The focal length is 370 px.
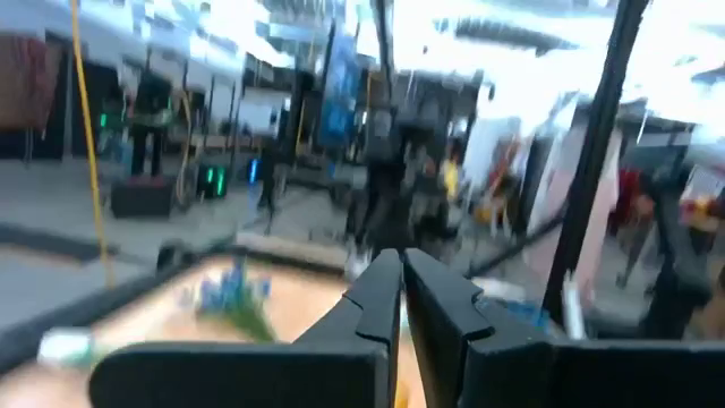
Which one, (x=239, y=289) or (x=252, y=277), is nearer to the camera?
(x=239, y=289)

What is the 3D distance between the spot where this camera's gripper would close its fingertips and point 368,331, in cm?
4.9

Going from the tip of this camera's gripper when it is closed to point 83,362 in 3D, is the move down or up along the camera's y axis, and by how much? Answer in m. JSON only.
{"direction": "down", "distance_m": 0.144}

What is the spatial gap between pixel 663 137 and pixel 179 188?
621.7 cm

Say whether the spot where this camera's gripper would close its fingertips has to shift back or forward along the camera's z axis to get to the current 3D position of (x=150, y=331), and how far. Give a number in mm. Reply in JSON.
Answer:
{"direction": "forward", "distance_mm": 386}

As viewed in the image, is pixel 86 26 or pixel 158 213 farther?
pixel 86 26

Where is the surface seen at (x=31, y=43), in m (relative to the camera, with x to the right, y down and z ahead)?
(-4.027, -1.975, 4.386)

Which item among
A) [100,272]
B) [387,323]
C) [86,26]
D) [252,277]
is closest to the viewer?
[387,323]

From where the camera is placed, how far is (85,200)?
13.122 ft

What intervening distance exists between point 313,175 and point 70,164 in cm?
557.2

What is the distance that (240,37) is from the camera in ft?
16.538

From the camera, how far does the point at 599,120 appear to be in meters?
0.687

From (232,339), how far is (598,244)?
402.1 centimetres

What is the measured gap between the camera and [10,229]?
2.921 m

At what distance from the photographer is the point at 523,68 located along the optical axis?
432.5 centimetres

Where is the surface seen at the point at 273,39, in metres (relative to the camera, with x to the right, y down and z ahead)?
(-1.287, -2.361, 5.119)

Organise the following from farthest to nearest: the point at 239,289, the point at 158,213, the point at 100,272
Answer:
1. the point at 158,213
2. the point at 100,272
3. the point at 239,289

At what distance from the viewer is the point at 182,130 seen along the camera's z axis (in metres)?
4.456

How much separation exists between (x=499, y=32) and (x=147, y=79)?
13.245 feet

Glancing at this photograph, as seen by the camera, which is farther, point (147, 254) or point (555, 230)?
point (147, 254)

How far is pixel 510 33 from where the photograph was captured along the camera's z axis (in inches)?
168.20

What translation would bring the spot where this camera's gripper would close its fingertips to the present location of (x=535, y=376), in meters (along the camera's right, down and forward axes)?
(0.008, -0.001, -0.072)

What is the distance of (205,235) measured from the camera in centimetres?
371.0

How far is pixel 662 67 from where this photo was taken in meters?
3.982

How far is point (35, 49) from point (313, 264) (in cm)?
566.4

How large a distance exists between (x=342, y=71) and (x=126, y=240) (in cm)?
272.8

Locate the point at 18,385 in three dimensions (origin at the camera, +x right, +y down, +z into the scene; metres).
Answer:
(-0.346, 0.178, 0.365)
